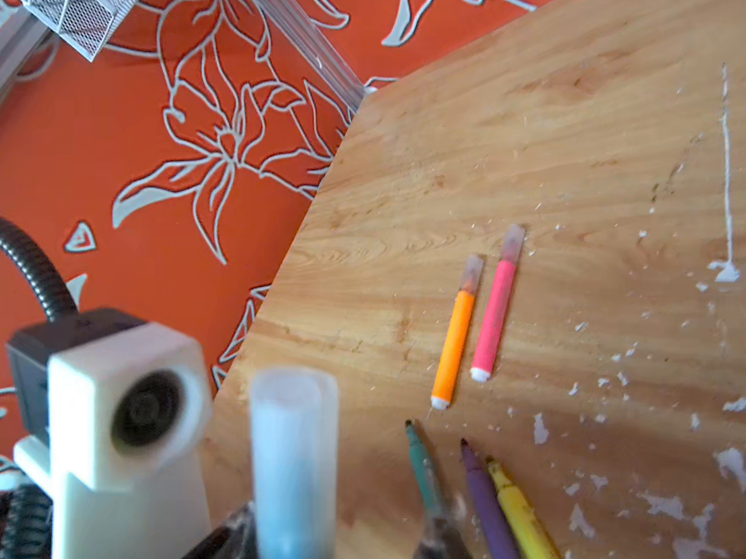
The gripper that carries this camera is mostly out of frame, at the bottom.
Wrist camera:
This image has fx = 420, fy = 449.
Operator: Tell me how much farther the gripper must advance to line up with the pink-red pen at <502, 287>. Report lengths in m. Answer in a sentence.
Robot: Counting only the direction the gripper points, the pink-red pen at <502, 287> is ahead of the jaw tips by 0.253 m.
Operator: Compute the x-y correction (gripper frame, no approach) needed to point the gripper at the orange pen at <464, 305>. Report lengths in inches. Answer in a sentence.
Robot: The in-plane displacement from the gripper axis to the orange pen at <464, 305> amounts to 4.3 in to the right and 3.2 in down.
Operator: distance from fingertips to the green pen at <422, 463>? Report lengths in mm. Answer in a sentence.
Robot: From the fingertips, the distance to the green pen at <422, 463> comes to 246 mm.
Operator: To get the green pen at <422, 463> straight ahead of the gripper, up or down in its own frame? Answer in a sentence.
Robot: In gripper coordinates, pointing straight at the green pen at <422, 463> requires the gripper to move down.
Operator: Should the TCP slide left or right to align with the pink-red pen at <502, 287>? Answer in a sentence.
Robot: Horizontally, the pink-red pen at <502, 287> is offset from the gripper to the right.
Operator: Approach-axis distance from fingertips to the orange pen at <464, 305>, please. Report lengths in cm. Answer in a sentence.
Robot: The along-axis distance from the fingertips to the orange pen at <464, 305> works out to 26.5 cm.
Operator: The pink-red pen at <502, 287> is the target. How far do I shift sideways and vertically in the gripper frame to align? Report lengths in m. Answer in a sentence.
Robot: To center the pink-red pen at <502, 287> on the tool axis, the gripper moves 0.135 m to the right and 0.061 m down.
